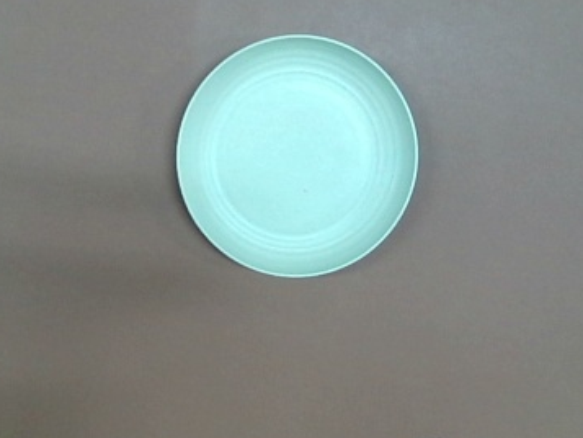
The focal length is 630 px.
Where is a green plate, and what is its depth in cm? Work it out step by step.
Position in the image: (296, 154)
Endpoints: (211, 241), (382, 70)
Span in pixels = sqrt((382 - 211)^2 + (241 - 70)^2) = 242 px
Physical span: about 22.5 cm
Depth = focal length * physical span / span in pixels = 630 * 22.5 / 242 = 58.6 cm
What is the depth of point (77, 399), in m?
0.65
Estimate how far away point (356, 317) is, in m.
0.64
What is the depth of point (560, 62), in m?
0.60
